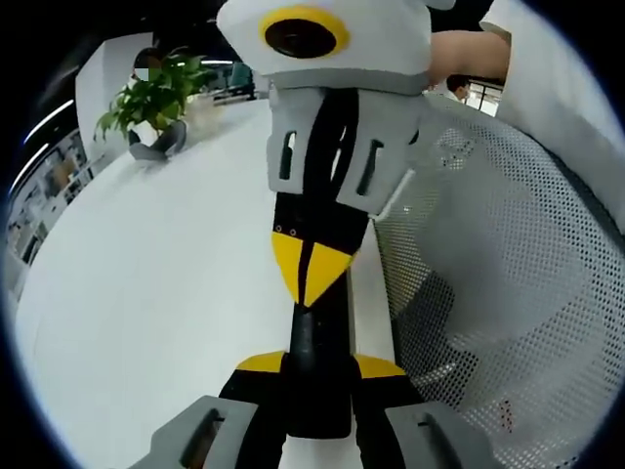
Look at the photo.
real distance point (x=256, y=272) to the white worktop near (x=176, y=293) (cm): 8.2
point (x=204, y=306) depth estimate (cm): 14.8
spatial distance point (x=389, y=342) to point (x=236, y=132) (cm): 60.3
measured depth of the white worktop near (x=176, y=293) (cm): 15.2
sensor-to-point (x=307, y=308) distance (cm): 14.8
